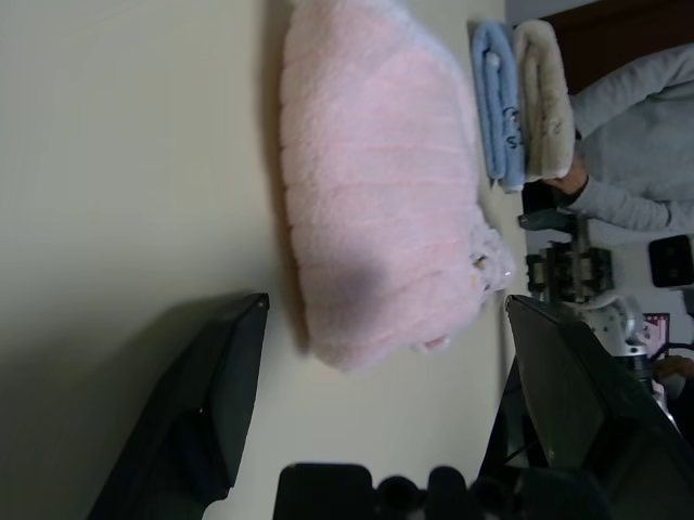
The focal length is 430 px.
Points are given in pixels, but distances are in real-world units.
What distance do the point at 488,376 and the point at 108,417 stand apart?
39.6 centimetres

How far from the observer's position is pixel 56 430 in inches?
3.18

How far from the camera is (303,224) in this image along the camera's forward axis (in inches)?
5.37

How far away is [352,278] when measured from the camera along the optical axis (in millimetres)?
140

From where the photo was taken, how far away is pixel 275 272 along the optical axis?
0.138 meters

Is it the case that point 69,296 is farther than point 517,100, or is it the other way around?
point 517,100

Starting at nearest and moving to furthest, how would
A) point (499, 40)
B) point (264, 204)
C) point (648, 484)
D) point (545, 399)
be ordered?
point (648, 484)
point (545, 399)
point (264, 204)
point (499, 40)

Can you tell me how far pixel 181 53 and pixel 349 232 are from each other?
6.8cm

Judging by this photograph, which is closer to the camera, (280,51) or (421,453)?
(280,51)

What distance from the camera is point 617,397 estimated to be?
0.253 feet

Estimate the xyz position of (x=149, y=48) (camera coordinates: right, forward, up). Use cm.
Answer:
(-4.6, 9.8, 5.0)

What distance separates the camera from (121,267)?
0.300 ft

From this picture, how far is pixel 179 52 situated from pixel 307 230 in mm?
59

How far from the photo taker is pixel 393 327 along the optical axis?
0.148 metres

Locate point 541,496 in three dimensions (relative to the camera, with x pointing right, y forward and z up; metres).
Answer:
(0.028, 0.060, -0.033)

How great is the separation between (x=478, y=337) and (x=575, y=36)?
1.889m

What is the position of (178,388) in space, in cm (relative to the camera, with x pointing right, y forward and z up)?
(-3.1, 7.9, -2.3)

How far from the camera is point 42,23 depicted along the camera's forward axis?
7.9cm

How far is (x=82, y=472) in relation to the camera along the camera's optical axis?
85mm

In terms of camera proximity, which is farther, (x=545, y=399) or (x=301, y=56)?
(x=301, y=56)

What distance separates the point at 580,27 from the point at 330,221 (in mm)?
2118

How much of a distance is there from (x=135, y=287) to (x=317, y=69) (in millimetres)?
84

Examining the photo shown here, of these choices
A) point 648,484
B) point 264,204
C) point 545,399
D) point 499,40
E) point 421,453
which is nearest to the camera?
point 648,484
